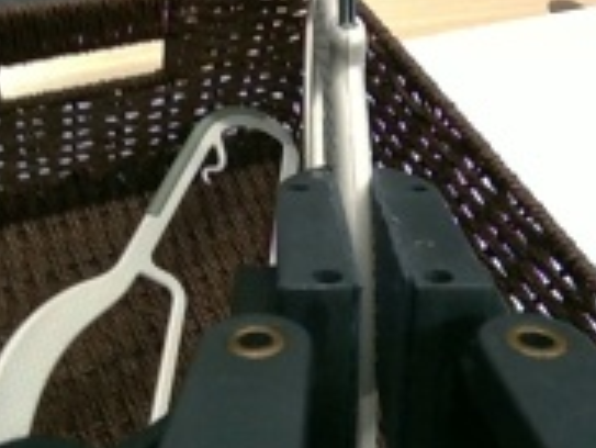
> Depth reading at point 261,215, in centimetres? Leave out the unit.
39
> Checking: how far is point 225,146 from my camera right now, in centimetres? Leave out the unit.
40
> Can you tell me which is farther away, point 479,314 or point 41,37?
point 41,37
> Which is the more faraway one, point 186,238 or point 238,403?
point 186,238
